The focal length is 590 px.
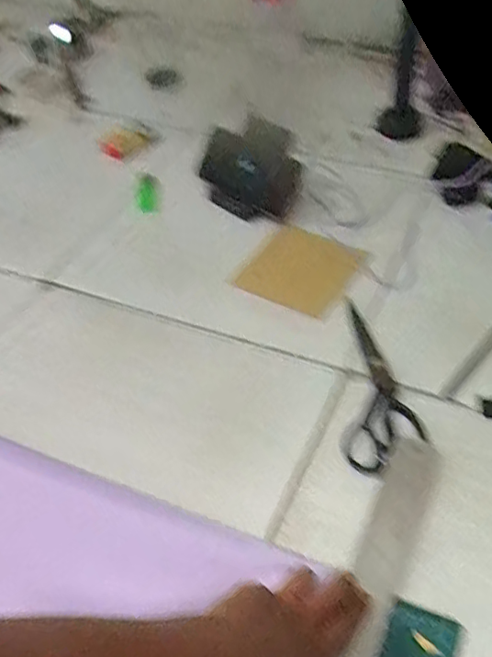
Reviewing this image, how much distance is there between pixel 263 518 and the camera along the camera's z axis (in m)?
0.53

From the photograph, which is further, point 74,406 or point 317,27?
point 317,27

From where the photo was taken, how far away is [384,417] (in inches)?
22.78

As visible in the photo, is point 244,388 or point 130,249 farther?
point 130,249

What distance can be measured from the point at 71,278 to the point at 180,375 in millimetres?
233

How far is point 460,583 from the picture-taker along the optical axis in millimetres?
464

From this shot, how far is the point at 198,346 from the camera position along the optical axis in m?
0.71

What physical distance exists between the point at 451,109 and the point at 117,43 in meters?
0.61

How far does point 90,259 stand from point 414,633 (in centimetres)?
63.8

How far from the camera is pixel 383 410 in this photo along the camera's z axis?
1.922 ft

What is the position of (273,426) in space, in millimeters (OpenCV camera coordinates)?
(29, 102, 608)

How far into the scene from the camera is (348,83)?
3.582ft

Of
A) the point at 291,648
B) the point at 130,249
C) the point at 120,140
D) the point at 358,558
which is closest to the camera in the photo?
the point at 291,648

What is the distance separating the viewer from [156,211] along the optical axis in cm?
88.5

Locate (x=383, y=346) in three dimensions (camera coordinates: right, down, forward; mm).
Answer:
(154, 21, 658)

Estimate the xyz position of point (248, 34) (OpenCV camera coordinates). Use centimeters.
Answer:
(0.6, -50.8, 109.4)

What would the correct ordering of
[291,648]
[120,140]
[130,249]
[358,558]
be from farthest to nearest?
[120,140]
[130,249]
[358,558]
[291,648]

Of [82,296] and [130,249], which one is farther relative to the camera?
[130,249]

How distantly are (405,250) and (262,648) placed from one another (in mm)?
547

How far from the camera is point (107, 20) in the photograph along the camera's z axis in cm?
130.0

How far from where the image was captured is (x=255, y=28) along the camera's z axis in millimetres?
1076

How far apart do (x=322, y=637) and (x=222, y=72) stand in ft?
3.31

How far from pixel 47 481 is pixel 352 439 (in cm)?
29.0
